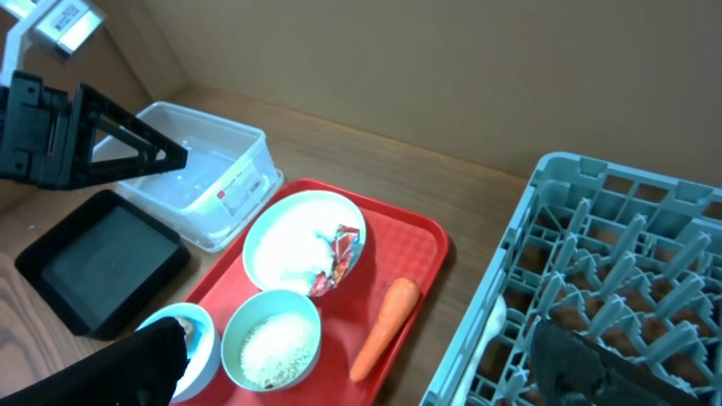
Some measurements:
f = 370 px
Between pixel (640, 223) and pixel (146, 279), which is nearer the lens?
pixel (640, 223)
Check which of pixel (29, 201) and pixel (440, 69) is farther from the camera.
pixel (29, 201)
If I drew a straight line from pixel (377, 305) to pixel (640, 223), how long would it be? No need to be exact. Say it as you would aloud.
thirty centimetres
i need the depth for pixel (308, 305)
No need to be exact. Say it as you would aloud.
forty-four centimetres
